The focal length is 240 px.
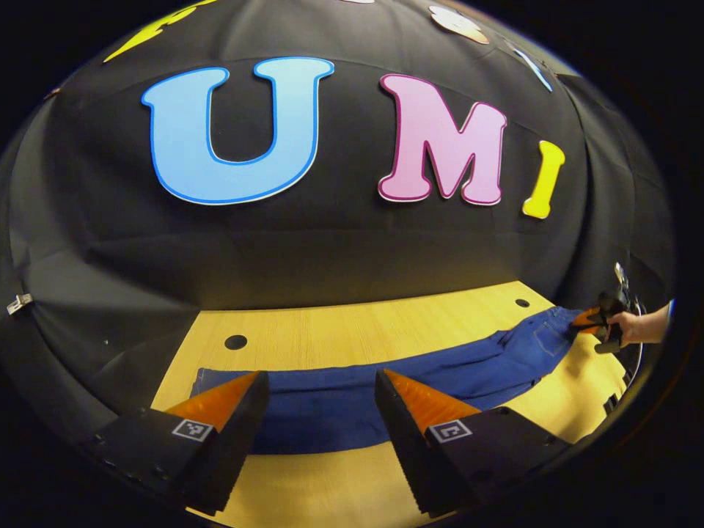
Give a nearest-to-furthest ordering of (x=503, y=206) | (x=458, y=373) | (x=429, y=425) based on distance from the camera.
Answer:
1. (x=429, y=425)
2. (x=458, y=373)
3. (x=503, y=206)

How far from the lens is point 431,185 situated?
43.3 cm

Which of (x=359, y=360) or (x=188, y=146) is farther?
(x=359, y=360)

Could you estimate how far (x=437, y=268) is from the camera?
0.59 meters

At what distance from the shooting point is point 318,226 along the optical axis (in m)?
0.44

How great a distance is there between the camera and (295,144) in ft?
1.08

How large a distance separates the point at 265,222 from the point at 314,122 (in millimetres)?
223

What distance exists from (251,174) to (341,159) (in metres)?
0.15

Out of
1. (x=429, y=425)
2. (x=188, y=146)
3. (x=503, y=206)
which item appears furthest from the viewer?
(x=503, y=206)

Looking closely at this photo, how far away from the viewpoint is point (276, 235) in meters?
0.43

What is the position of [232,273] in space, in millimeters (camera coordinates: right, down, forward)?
(-262, 24, 470)

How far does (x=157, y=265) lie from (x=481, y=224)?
787mm

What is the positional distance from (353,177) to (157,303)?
588 mm

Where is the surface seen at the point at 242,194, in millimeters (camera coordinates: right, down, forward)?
(-183, -136, 351)

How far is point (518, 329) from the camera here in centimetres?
50.0

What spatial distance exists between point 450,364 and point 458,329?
0.14 m

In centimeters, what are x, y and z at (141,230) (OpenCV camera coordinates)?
(-42.3, -8.2, 32.8)

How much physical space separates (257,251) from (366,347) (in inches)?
12.92

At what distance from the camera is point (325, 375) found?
39.3 cm

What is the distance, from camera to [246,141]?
304 millimetres

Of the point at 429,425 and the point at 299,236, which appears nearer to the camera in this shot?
the point at 429,425

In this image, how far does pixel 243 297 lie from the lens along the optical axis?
1.738 feet

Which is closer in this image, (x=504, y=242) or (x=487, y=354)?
(x=487, y=354)
